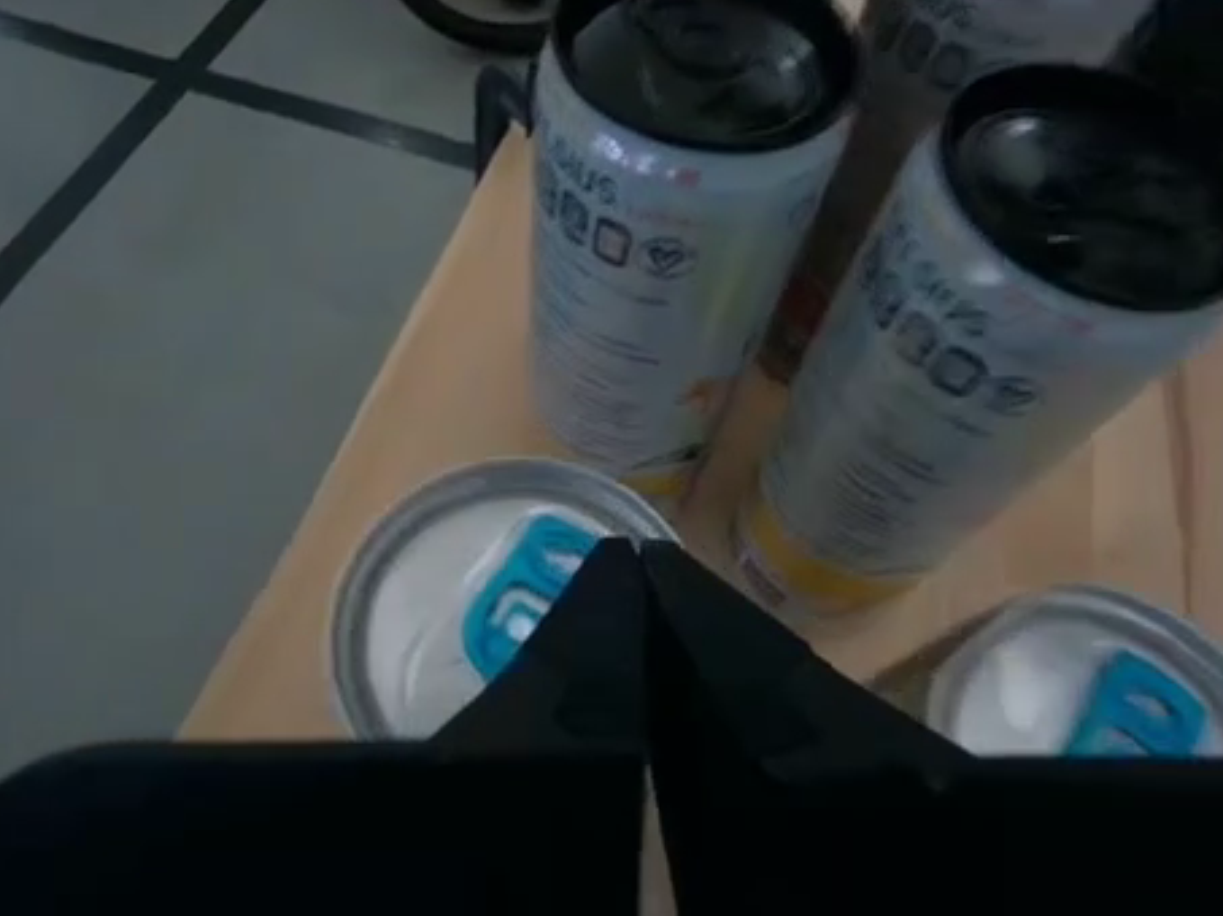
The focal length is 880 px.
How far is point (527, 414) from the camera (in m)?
0.287
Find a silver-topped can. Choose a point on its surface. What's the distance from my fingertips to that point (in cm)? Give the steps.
Where the fingertips would meet: at (658, 591), depth ≈ 11.0 cm
Silver-topped can: at (468, 560), depth ≈ 11.9 cm
Forward = object depth - fingertip depth = 11.9 - 11.0 = 0.9 cm
Right of the fingertips ≈ -2.5 cm
Down from the fingertips ≈ -0.3 cm
Distance = sqrt(forward^2 + right^2 + down^2) = sqrt(0.9^2 + (-2.5)^2 + (-0.3)^2) = 2.7 cm
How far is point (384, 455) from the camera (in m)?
0.275
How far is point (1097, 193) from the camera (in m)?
0.136
